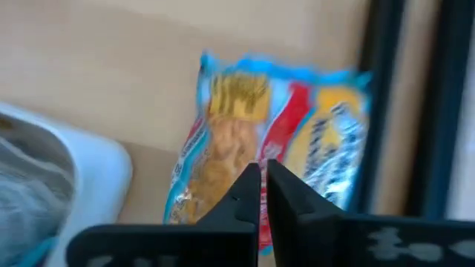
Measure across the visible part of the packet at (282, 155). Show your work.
Real span ≈ 10.5 cm
Edge pixels: (190, 132), (355, 174)
Span in pixels = √((355 - 190)² + (174 - 132)²) = 170 px
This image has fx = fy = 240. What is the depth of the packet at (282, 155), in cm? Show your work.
Depth = focal length · real span / span in pixels = 240 · 10.5 / 170 = 14.8 cm
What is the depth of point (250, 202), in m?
0.07
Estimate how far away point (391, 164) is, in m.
0.16
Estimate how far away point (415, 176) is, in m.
0.16
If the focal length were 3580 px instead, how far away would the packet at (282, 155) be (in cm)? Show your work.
Depth = focal length · real span / span in pixels = 3580 · 10.5 / 170 = 221.1 cm
